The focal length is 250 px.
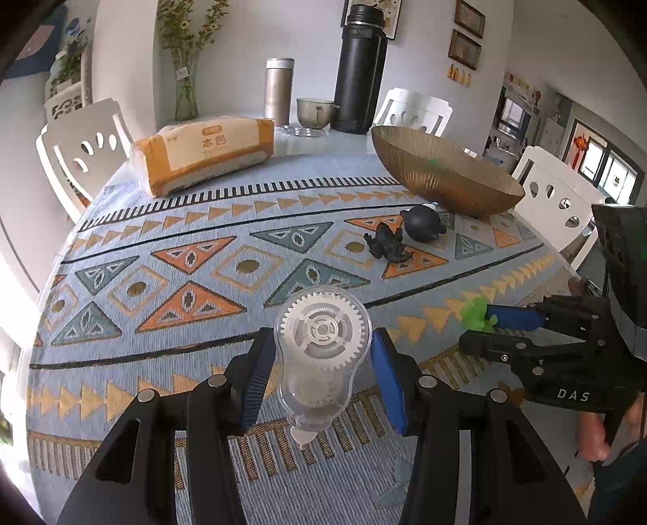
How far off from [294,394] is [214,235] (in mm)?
168

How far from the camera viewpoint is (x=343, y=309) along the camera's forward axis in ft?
0.395

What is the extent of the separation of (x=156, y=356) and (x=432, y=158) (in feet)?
1.678

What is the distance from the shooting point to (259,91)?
2.465 feet

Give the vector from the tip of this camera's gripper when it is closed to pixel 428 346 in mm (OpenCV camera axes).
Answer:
(75, 19, 27)

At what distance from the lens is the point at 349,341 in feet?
0.369

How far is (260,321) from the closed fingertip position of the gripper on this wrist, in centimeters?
4.9

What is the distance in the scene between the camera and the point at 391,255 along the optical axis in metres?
0.209

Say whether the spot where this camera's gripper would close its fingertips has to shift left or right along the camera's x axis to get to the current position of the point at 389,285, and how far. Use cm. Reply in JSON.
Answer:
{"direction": "right", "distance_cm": 5.6}

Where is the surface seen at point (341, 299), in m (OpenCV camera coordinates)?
(0.011, 0.014, 0.123)

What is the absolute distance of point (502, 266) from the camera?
0.238m

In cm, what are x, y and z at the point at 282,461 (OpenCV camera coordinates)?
(-1.9, 9.7, 9.7)

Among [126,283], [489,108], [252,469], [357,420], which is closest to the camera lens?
[252,469]

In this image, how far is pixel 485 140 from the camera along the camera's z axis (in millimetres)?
1275

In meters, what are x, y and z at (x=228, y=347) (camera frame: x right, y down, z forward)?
(-0.057, 0.048, 0.142)

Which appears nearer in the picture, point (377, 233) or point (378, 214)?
point (377, 233)

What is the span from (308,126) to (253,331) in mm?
583

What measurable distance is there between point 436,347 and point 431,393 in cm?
10.2

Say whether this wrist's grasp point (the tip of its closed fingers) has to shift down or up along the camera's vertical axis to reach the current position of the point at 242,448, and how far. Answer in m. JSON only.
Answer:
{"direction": "down", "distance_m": 0.057}

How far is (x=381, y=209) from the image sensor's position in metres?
0.287

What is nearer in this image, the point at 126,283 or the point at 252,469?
the point at 252,469

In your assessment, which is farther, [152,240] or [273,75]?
[273,75]

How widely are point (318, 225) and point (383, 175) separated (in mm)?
193

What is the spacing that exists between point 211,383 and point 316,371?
48mm

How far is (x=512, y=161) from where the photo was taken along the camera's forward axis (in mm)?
3142

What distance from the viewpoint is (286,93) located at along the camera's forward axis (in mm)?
491

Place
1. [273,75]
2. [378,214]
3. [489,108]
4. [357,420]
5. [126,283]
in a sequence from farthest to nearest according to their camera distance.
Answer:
[489,108] > [273,75] > [378,214] > [126,283] > [357,420]
